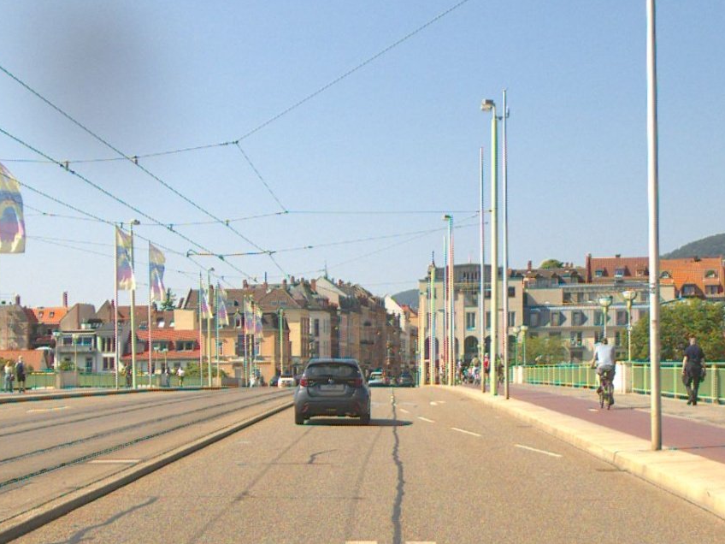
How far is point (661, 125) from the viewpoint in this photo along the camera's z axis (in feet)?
67.8

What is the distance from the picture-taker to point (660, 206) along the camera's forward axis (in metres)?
20.5

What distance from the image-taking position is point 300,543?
11.3m

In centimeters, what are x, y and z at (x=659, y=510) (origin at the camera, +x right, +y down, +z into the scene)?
(304, 233, 1407)

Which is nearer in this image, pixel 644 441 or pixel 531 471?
pixel 531 471

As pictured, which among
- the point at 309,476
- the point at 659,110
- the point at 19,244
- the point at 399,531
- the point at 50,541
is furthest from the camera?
the point at 19,244

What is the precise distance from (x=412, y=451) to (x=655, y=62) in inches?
279

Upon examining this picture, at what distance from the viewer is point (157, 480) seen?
1705cm

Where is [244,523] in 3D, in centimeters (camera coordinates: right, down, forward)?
(-108, 220, 1256)

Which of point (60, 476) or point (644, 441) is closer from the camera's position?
point (60, 476)

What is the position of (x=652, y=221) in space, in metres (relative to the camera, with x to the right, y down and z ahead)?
(4.23, -0.69, 20.27)

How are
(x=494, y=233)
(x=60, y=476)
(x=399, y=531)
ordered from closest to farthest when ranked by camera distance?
(x=399, y=531)
(x=60, y=476)
(x=494, y=233)

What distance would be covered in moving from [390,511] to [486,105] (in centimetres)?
4014

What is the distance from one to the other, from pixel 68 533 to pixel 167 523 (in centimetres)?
102

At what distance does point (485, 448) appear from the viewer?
2382 centimetres

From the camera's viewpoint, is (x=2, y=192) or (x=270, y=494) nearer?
(x=270, y=494)

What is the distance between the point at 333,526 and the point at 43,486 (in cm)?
435

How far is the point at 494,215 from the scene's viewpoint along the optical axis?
52927 mm

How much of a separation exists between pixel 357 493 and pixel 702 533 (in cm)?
462

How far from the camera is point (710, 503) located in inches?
561

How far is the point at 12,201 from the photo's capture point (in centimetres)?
5948

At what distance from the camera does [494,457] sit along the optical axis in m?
21.5

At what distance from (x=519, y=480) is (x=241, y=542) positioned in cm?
685
